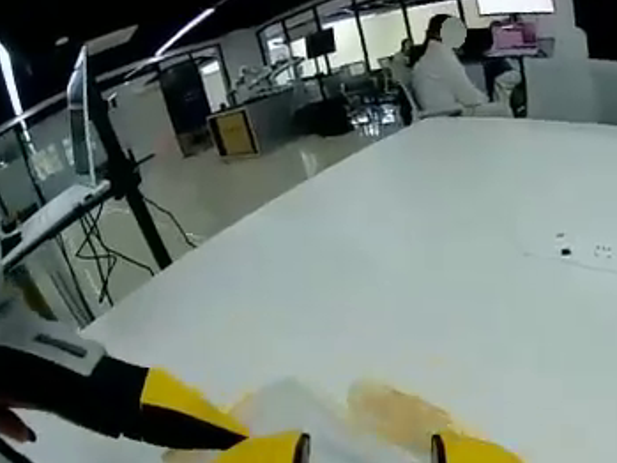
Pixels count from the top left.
The distance from the camera to the point at (172, 292) is 469 mm.
The distance from the camera to the point at (559, 379) is 191 mm.
The distance from the camera to the point at (310, 73) is 4921 mm.
The distance from the camera to the point at (304, 87) is 4833 mm.
The distance from the camera to the point at (497, 421) is 185 mm.
